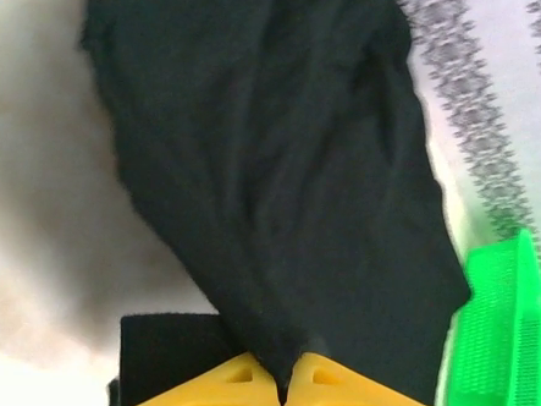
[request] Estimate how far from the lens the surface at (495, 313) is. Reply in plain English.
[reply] Approximately 72.3cm.
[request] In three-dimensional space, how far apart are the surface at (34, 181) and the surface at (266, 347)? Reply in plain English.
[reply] My estimate is 19.9cm.
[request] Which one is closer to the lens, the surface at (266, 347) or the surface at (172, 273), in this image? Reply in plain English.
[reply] The surface at (266, 347), it seems.
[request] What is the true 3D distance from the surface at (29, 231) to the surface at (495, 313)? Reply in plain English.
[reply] Estimated: 68.7cm.
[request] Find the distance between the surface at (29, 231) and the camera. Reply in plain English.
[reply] Roughly 24.0cm.
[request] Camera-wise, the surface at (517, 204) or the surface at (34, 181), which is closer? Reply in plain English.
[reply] Should be the surface at (34, 181).
